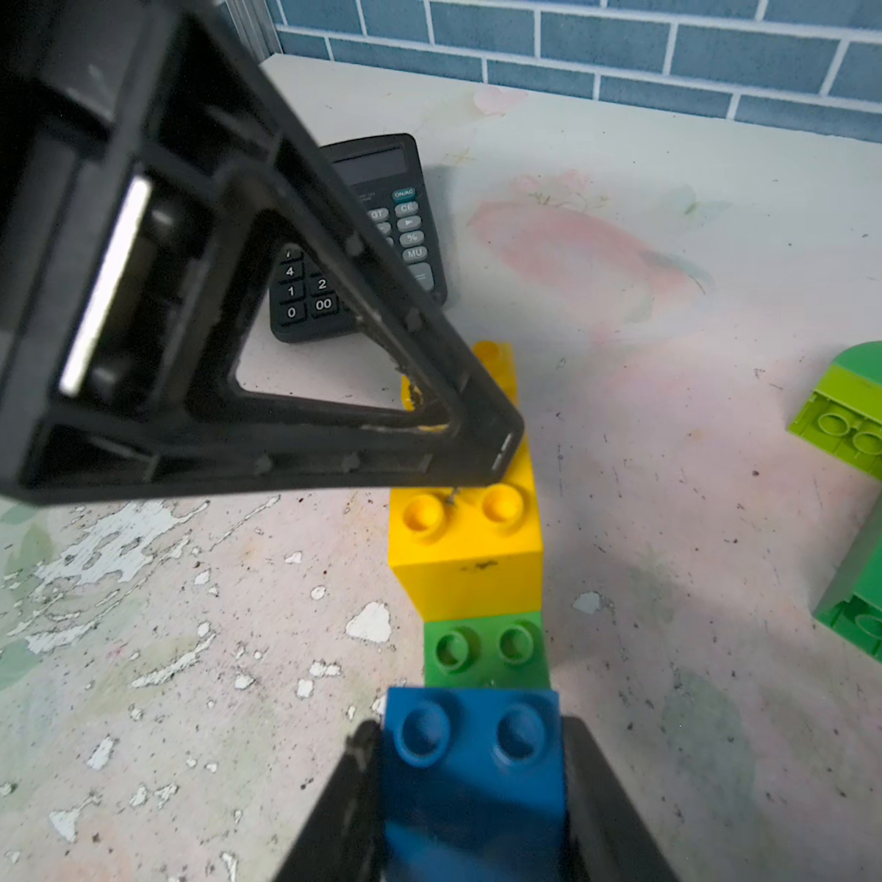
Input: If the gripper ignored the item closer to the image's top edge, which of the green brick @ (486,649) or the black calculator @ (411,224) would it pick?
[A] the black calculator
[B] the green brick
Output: [B]
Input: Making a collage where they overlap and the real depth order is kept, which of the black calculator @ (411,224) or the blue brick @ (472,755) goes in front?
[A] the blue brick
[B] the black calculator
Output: [A]
